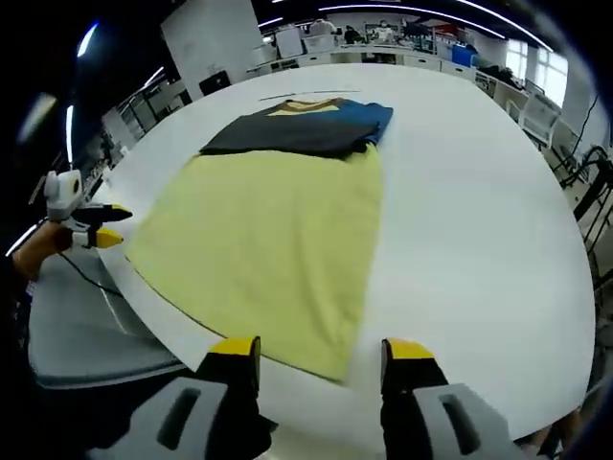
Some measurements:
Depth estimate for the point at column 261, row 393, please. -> 10.4 cm
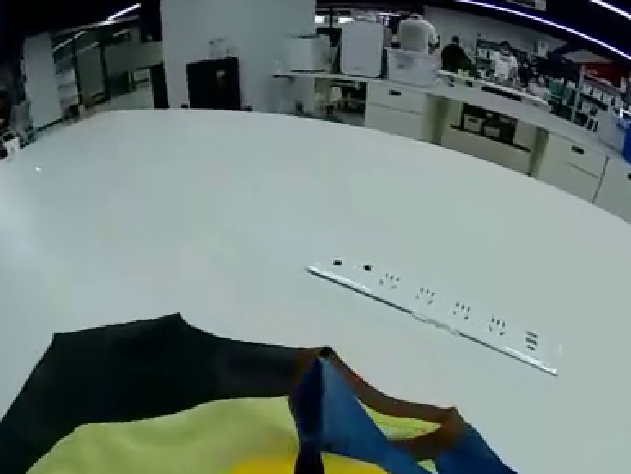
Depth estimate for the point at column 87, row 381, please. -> 23.2 cm
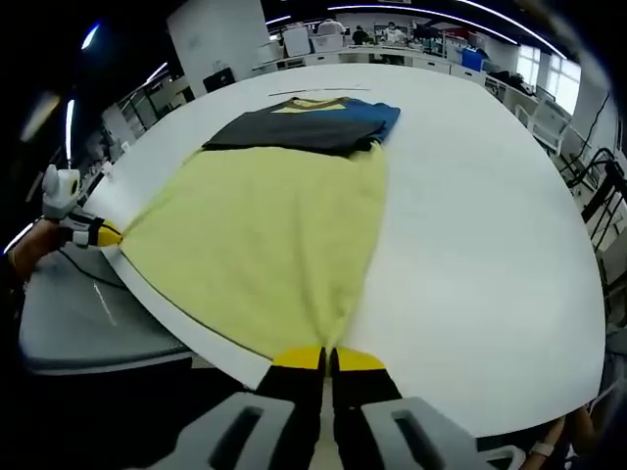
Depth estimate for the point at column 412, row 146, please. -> 21.5 cm
